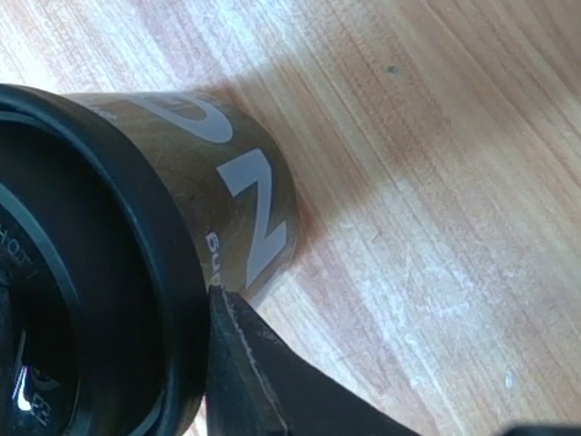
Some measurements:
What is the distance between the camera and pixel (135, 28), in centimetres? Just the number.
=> 23.2
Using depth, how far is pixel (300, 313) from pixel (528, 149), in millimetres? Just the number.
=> 76
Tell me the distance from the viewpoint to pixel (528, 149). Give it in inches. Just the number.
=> 8.0
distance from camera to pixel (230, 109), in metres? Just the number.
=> 0.220
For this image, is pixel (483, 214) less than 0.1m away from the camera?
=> No
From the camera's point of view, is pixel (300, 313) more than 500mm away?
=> No
